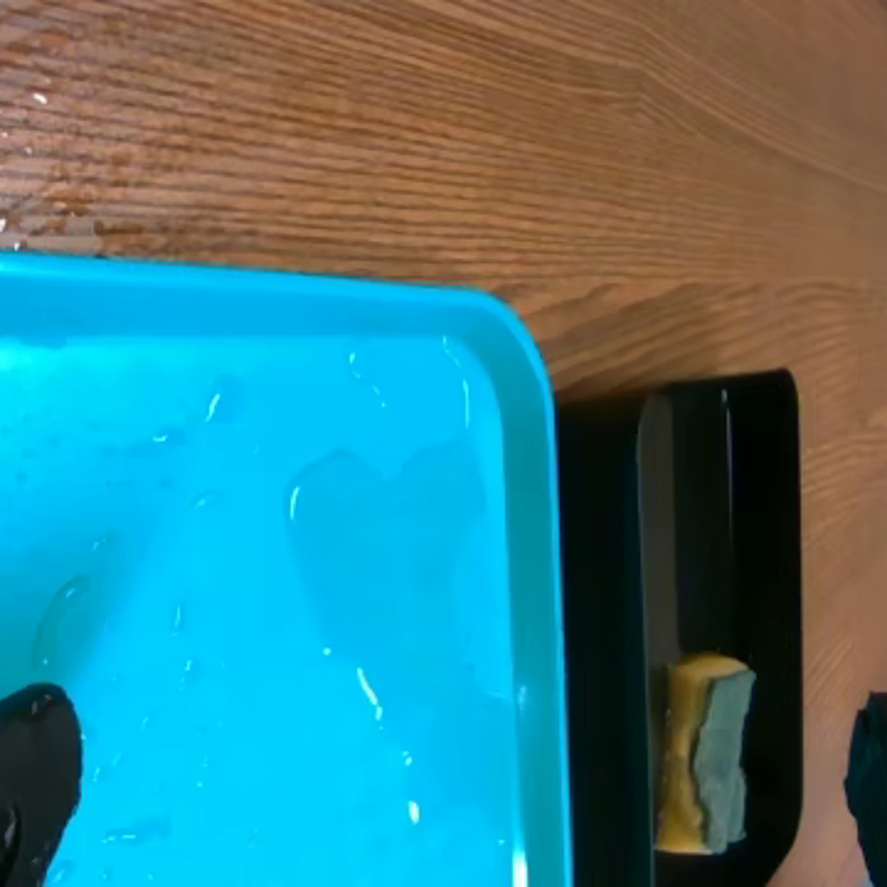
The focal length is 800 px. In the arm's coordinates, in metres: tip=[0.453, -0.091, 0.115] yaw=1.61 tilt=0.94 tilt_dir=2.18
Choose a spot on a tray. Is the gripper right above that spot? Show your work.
Tray: pixel (166, 543)
Going straight down, the gripper lands at: (35, 592)
Error right in the image ~ 0.031 m
Error up in the image ~ 0.008 m
Image right, in the arm's axes = (cos(yaw), sin(yaw)) = (cos(1.61), sin(1.61)) = (-0.039, 0.999)
Image up, in the arm's axes = (-sin(yaw), cos(yaw)) = (-0.999, -0.039)
Move = error right * image right + error up * image up = 0.031 * (-0.039, 0.999) + 0.008 * (-0.999, -0.039) = (-0.009, 0.031) m
New position = tip + move = (0.453, -0.091) + (-0.009, 0.031) = (0.444, -0.060) m
Distance to move = sqrt((-0.009)**2 + 0.031**2) = 0.032 m
Lined up (within 0.02 m)? 0.032 >= 0.02, so no
